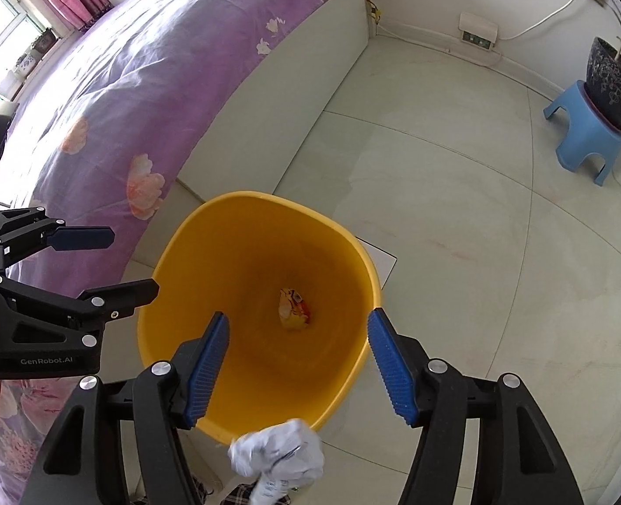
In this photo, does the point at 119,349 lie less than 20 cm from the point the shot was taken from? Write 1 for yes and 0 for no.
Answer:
0
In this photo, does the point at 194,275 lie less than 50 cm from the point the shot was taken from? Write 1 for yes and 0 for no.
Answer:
1
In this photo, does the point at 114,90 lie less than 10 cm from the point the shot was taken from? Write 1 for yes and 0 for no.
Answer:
0
